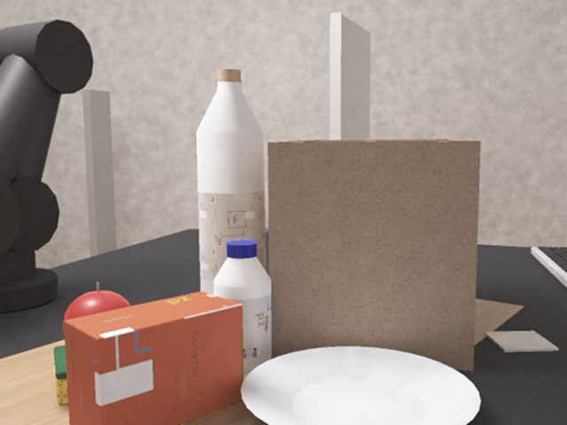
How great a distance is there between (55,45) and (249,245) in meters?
0.452

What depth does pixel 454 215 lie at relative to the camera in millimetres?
565

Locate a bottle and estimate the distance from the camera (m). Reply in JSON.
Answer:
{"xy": [229, 177], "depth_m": 0.755}

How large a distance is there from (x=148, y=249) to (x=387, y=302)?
0.744 meters

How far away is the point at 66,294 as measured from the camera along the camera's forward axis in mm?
879

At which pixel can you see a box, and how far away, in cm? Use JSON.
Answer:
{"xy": [155, 361], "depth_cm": 45.6}

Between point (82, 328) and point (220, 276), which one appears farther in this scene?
point (220, 276)

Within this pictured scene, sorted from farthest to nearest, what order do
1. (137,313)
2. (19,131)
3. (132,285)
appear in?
(132,285) → (19,131) → (137,313)

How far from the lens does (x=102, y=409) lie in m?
0.430

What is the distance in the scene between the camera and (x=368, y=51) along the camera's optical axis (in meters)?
2.182

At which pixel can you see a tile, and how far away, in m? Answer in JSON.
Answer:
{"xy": [520, 341], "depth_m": 0.654}

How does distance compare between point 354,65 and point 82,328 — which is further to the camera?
point 354,65

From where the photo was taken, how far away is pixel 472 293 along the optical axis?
0.571 meters

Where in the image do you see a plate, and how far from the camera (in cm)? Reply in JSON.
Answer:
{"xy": [359, 389], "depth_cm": 53.1}

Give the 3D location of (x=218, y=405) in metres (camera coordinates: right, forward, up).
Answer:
(-0.054, 0.500, -0.160)

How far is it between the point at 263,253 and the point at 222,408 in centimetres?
31.5

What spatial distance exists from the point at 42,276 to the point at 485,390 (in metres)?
0.601

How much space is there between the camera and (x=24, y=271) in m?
0.818

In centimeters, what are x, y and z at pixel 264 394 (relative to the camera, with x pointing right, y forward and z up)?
(-1.6, 49.9, -15.1)

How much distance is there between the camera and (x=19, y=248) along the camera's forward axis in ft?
2.596

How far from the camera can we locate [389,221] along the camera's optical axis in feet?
1.895
